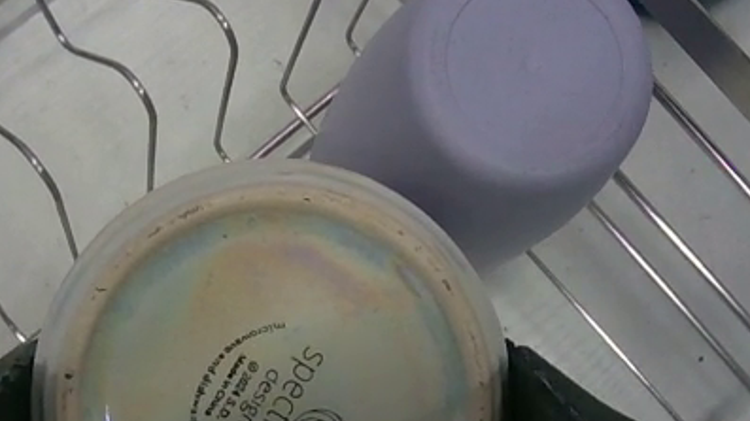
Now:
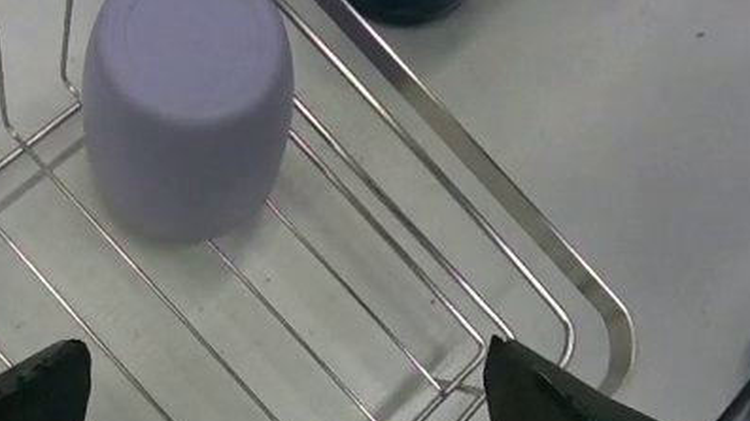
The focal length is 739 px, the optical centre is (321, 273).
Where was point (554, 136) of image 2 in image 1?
out of view
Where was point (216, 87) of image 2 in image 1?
[566, 134]
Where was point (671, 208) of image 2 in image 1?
out of view
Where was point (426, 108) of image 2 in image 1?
out of view
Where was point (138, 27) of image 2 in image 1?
[461, 50]
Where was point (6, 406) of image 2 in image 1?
on the gripper
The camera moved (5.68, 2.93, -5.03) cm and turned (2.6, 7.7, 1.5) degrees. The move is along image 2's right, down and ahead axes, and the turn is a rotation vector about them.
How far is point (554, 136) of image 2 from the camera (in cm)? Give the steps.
In image 1: out of view, so can't triangulate
Depth by eye ≈ 37.1 cm
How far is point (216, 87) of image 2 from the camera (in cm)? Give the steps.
In image 1: (566, 134)
Lens distortion: small
With the camera's turn undone = (566, 134) rotated by (-2.6, -7.7, -1.5) degrees = (455, 168)
Shift in x = 455 - 216 = 239 px
Pixels from centre = 455 - 321 = 134 px
Depth = (focal length × move right - pixels from centre × move ahead) / shift = (739 × 5.68 - 134 × (-5.03)) / 239 = (4197.52 - (-674.02)) / 239 = 4871.54 / 239 = 20.4 cm
